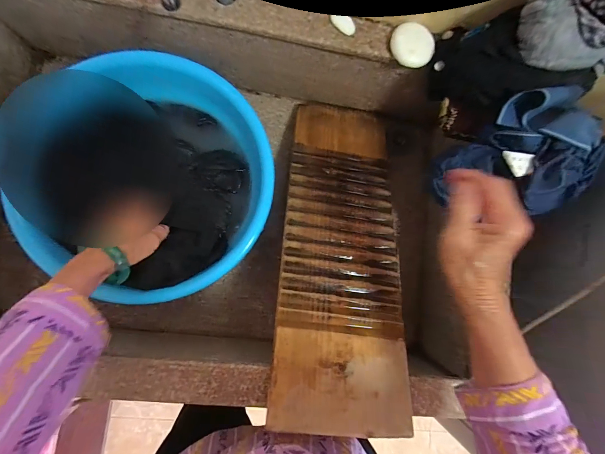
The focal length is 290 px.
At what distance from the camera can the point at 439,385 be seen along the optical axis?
15.42 inches

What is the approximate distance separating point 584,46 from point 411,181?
0.306 m

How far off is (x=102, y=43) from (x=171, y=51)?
11.6 centimetres

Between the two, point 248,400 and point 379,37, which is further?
point 379,37

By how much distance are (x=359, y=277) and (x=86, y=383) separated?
34.8 centimetres

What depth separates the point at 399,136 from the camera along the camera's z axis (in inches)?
22.59

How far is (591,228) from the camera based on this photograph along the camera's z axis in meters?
0.389

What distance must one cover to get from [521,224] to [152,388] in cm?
42.1

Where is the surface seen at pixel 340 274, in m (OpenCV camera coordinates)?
(0.053, 0.067, 0.417)

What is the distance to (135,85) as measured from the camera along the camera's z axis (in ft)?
1.386

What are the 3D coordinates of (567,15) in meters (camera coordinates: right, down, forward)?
(0.267, -0.213, 0.298)

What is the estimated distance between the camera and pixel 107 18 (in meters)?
0.404

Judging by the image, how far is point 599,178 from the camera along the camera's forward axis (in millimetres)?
388

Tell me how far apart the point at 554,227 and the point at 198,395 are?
0.541 metres

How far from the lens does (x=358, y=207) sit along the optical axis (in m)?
0.471

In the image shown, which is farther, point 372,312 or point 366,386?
point 372,312

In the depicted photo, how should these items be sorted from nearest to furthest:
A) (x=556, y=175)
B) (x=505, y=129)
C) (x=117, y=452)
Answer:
(x=556, y=175)
(x=505, y=129)
(x=117, y=452)

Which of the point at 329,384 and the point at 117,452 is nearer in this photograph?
the point at 329,384

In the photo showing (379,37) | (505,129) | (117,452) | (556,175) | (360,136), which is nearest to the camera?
(556,175)

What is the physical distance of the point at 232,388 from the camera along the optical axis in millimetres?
354

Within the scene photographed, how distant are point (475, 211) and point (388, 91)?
1.051 feet

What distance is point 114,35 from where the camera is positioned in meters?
0.432

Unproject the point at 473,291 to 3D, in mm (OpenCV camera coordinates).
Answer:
(157, 60, 272)
